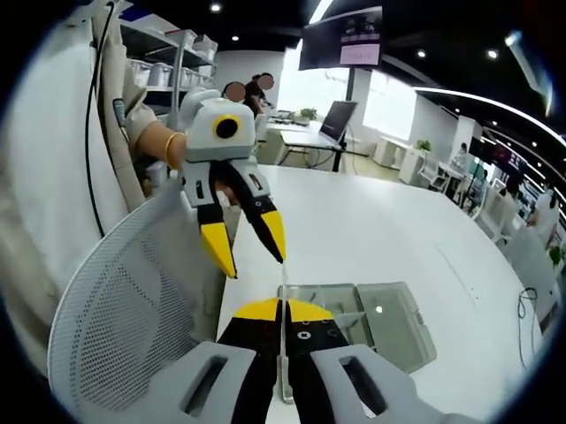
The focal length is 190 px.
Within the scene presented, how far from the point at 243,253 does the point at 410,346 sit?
335 millimetres

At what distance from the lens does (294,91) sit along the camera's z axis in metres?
3.82

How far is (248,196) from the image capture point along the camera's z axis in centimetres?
18.7

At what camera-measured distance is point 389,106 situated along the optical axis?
3.81 meters

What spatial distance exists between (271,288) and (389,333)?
20.2cm

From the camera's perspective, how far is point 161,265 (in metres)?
0.21

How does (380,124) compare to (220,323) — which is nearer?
(220,323)

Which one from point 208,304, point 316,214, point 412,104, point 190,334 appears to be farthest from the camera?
point 412,104

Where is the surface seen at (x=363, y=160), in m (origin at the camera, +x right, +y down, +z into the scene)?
(2.009, -1.416, 4.289)

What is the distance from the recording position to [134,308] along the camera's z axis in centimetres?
14.8

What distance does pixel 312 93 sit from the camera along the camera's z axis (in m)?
3.79

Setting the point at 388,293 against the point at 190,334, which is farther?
the point at 388,293

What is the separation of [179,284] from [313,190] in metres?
0.50

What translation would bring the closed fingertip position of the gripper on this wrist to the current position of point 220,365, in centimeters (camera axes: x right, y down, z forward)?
(-2.7, -0.8, -7.7)

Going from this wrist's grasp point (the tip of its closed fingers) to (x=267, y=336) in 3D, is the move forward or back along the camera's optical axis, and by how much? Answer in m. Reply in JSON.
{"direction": "back", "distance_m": 0.058}

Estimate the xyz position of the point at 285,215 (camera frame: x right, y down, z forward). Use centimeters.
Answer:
(0.4, 0.0, 47.3)

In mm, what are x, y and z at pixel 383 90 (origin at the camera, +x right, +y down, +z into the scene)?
(2670, -3369, 3638)

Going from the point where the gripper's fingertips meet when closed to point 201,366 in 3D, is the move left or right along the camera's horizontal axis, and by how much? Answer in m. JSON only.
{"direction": "left", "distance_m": 0.032}

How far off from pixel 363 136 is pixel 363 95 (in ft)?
3.76

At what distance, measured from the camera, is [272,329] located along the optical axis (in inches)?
2.83

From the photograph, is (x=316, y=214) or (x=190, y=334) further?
(x=316, y=214)

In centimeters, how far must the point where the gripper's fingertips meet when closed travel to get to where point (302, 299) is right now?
14.7

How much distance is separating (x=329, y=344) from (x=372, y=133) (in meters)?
5.31

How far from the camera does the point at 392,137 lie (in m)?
4.18

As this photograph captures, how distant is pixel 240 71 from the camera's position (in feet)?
11.64

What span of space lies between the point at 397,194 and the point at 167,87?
7.095 feet

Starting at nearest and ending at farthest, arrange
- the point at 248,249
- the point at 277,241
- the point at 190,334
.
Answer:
the point at 277,241 < the point at 190,334 < the point at 248,249
